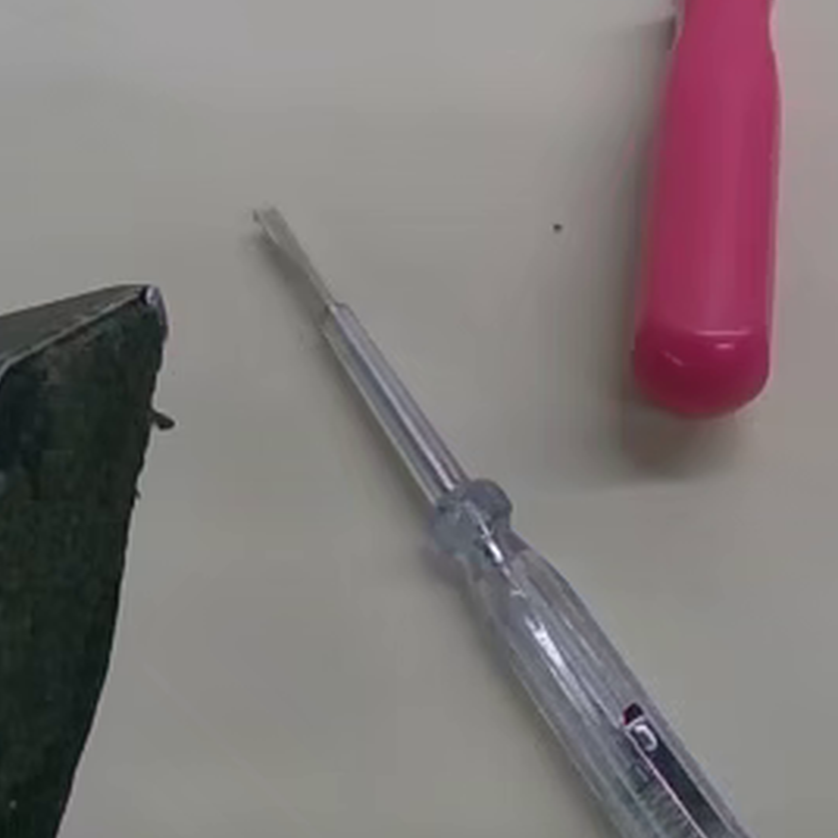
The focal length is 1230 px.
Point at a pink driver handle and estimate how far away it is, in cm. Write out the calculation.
Pixel: (711, 179)
Opposite edges: (648, 173), (776, 182)
Size in the image = sqrt((776 - 648)**2 + (182 - 173)**2) = 128 px
Real size ~ 2.1 cm
Depth = focal length * real size / size in the image = 1230 * 2.1 / 128 = 20.2 cm
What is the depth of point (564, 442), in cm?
19.3
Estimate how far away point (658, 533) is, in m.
0.18
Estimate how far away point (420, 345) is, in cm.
20.5
